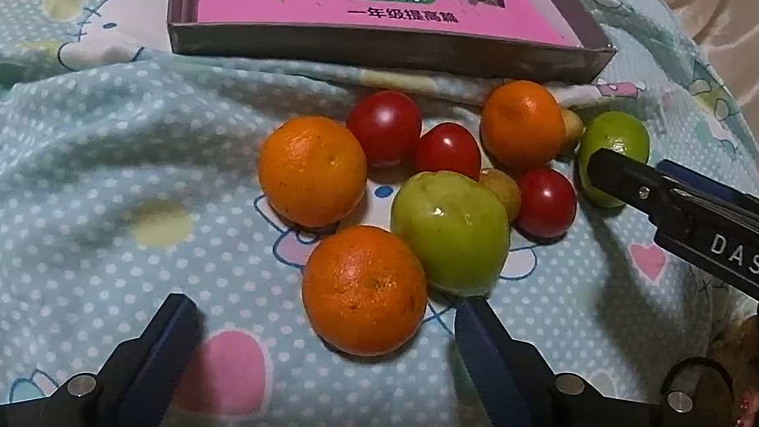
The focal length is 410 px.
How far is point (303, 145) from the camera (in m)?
0.135
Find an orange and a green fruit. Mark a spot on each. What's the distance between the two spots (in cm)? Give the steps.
Orange: pixel (363, 281), depth ≈ 11.7 cm
Green fruit: pixel (456, 227), depth ≈ 13.0 cm
Gap in the image plane ≈ 3.4 cm
Depth gap = 13.0 − 11.7 = 1.3 cm
Straight-line distance = √(gap in the image plane² + depth gap²) = √(3.4² + 1.3²) = 3.6 cm
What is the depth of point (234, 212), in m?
0.141
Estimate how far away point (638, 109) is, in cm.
20.6
